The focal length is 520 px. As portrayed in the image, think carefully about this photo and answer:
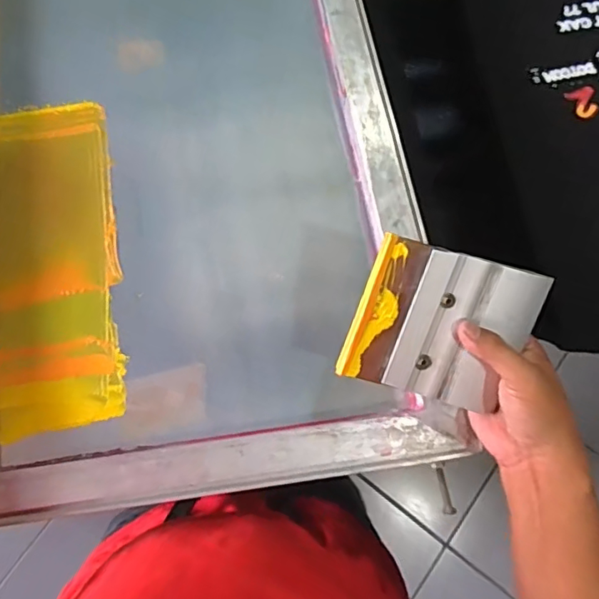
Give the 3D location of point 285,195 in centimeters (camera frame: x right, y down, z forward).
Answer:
(-1.7, -10.7, 52.2)

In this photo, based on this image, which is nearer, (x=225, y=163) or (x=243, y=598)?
(x=243, y=598)

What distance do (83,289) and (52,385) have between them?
0.089 meters

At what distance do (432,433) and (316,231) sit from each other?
204mm

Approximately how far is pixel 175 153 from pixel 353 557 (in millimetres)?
438

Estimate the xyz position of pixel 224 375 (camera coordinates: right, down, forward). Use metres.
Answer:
(-0.071, 0.066, 0.471)

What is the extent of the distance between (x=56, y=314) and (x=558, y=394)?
409 mm

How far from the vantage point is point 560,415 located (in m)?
0.395

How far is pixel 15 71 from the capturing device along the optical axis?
50.0 cm

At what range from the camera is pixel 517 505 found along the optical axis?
41.1cm

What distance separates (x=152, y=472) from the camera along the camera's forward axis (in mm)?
421

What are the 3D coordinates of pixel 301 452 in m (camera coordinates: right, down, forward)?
(-0.002, 0.118, 0.430)

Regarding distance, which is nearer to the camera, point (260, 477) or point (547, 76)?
point (260, 477)

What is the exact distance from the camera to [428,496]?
1414 millimetres

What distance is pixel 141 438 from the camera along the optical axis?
1.484 feet

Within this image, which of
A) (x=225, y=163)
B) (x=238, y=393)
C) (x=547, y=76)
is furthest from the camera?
(x=547, y=76)

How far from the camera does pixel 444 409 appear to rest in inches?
18.05

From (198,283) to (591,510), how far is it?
34.0cm

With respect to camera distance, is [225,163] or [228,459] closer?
[228,459]

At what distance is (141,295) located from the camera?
477 mm

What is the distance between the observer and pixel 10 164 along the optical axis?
0.479 metres

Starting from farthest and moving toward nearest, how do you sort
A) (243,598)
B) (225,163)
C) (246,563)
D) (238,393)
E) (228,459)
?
(225,163)
(238,393)
(228,459)
(246,563)
(243,598)

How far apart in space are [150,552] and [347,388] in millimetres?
204
